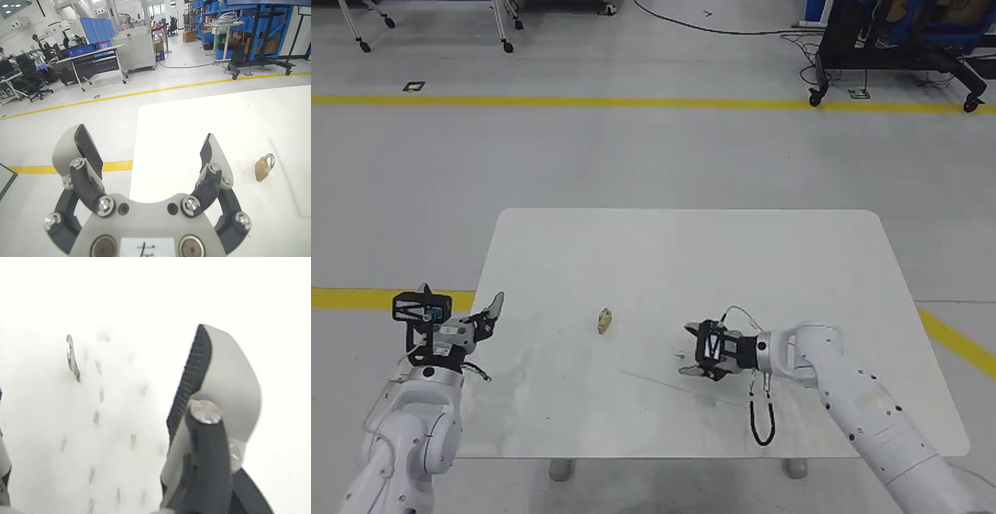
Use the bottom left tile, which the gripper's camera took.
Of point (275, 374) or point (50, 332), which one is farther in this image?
point (275, 374)

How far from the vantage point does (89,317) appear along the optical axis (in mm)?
179

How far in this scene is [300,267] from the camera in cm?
24.7

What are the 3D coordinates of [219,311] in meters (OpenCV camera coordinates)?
(0.044, -0.051, 0.211)

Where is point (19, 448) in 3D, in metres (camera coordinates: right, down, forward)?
(-0.071, 0.036, 0.149)

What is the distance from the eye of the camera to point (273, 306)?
8.95 inches

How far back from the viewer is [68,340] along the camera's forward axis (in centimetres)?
16.9

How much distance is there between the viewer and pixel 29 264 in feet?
0.57

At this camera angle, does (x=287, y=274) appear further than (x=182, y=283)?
Yes

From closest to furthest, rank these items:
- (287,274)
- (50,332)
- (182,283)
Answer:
1. (50,332)
2. (182,283)
3. (287,274)

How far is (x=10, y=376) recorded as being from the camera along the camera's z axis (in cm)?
15.5

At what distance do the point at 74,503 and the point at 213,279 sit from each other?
174mm

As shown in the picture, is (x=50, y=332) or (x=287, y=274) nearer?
(x=50, y=332)

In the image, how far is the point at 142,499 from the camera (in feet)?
0.55

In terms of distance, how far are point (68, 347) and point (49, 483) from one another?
0.08 metres

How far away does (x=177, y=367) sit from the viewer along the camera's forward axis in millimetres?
190

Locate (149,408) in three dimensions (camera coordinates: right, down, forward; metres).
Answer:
(-0.002, 0.013, 0.178)

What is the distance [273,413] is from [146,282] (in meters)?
0.12

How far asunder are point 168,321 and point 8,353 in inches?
4.15

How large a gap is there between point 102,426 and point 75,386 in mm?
27

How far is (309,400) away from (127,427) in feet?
0.40

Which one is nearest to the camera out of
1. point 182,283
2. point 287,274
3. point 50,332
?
point 50,332

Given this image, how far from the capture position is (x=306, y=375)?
0.729 ft
